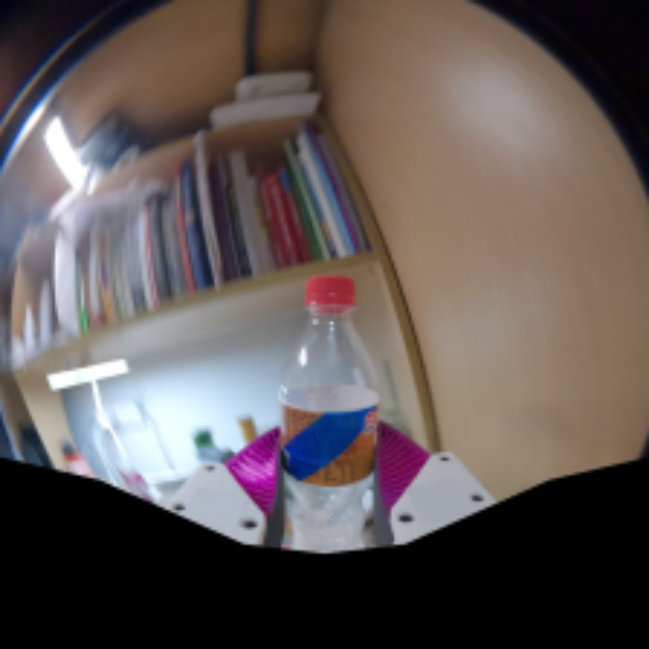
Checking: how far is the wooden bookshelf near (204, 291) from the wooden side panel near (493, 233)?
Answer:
About 35.9 cm apart.
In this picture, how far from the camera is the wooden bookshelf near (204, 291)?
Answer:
Roughly 33.0 cm.
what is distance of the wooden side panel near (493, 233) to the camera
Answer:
Around 17.7 cm.
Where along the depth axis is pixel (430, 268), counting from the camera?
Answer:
About 28.8 cm.
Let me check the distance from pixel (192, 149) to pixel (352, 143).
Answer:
Close to 34.1 cm.
